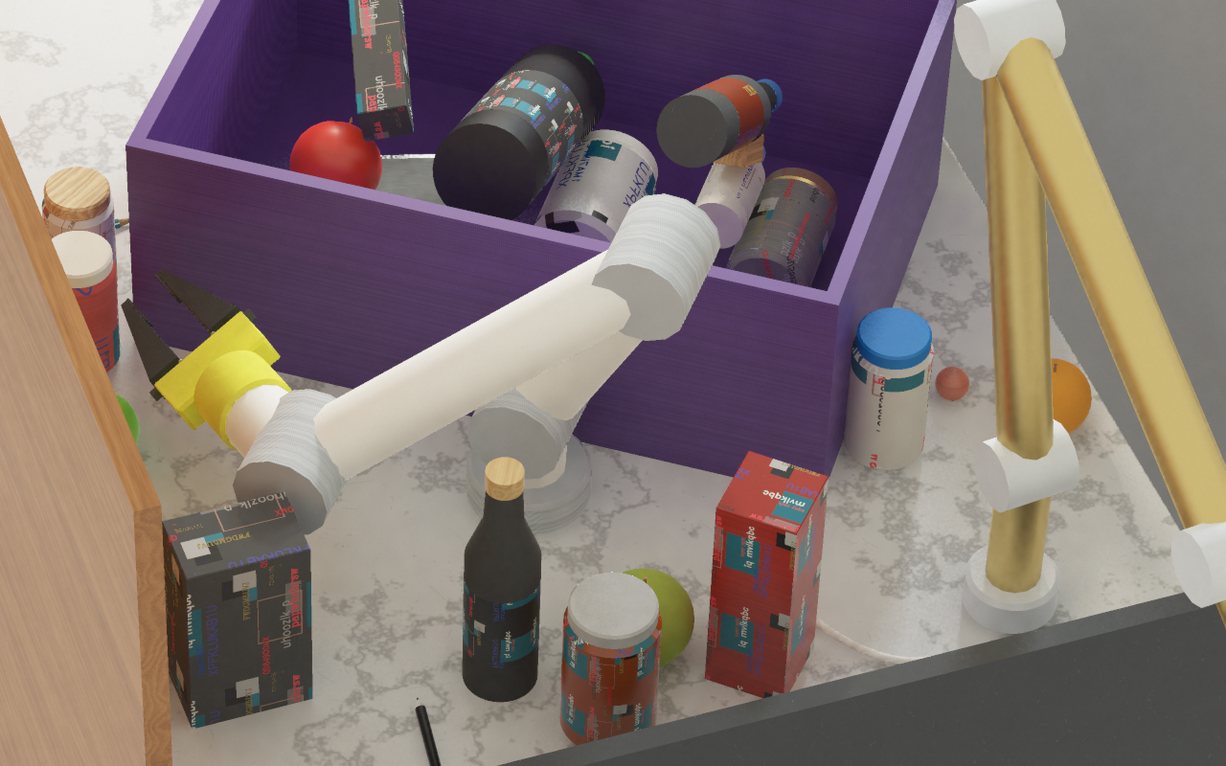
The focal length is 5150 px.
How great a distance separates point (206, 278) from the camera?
4.267m

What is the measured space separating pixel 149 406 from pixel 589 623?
1.741ft

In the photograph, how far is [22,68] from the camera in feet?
15.031

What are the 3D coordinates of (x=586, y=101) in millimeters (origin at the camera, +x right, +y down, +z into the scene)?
(-22, -238, 4361)

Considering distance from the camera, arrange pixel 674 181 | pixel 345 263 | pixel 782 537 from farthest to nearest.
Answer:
pixel 674 181
pixel 345 263
pixel 782 537

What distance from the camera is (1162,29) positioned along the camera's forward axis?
4345 millimetres

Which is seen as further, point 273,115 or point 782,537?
point 273,115

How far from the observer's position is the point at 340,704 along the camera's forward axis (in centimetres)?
405.8

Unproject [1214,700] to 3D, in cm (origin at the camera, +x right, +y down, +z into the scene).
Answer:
(47.4, 25.0, 405.7)

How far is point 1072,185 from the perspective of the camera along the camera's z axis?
3.773 metres

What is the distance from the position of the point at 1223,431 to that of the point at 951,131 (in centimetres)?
59.5

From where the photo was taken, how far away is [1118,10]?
4.429 m

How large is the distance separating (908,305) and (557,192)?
0.315 metres

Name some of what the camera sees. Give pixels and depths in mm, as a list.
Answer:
- jar (787, 228): 4355 mm

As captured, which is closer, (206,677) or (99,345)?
(206,677)

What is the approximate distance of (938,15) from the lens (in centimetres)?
433.4

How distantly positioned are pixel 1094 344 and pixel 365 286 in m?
0.779

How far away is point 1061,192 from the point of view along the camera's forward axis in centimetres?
377.6
